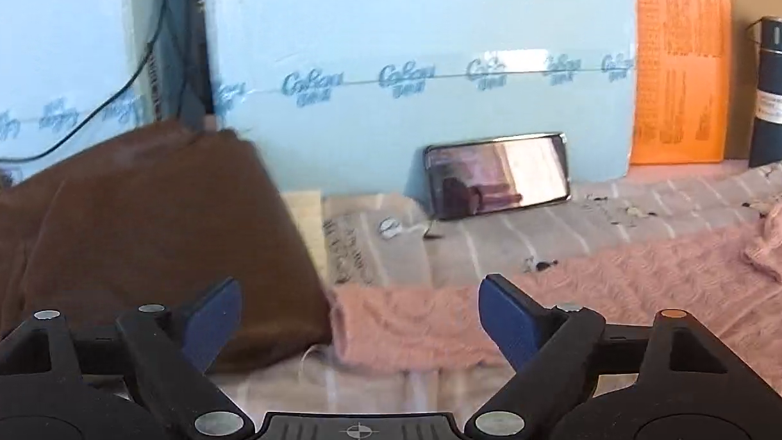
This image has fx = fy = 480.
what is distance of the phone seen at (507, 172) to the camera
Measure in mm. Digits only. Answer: 470
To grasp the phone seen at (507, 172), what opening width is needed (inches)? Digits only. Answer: 2.8
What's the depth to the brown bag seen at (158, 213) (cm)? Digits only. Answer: 30.7
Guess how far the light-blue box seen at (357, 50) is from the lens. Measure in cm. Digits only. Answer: 42.2
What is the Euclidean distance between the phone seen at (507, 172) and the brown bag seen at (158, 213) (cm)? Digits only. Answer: 33.0
